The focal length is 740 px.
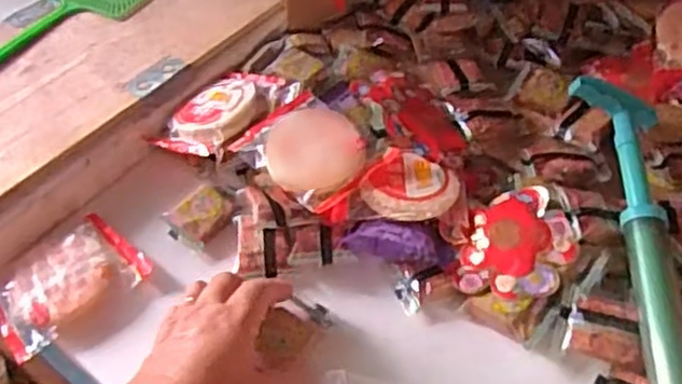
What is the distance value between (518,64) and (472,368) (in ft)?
1.03

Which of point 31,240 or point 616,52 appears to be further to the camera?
point 616,52

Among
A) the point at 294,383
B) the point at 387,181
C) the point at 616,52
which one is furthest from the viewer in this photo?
the point at 616,52

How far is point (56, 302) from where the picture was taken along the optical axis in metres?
0.54

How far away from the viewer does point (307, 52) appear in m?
0.70

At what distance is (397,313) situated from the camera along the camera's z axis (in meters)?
0.54

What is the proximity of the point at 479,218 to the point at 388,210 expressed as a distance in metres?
0.07

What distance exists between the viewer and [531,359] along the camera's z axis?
51.1 cm

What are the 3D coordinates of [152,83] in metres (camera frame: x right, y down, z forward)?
(-0.174, -0.100, 0.666)

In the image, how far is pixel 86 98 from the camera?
661 millimetres

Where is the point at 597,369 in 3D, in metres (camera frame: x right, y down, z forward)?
(0.168, 0.116, 0.501)

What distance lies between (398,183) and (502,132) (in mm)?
122

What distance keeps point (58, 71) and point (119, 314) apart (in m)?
0.27

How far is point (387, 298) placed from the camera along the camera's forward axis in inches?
21.65

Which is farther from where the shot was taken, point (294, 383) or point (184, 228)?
point (184, 228)

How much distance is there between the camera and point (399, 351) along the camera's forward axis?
0.53 meters

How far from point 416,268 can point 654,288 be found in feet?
0.53

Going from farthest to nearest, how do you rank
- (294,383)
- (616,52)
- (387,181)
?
1. (616,52)
2. (387,181)
3. (294,383)

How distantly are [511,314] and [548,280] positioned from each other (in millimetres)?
37

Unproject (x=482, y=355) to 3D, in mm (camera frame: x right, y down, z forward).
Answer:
(96, 111, 519)

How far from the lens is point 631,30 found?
0.67 m

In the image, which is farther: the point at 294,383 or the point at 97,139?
the point at 97,139

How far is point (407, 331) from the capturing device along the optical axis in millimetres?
536
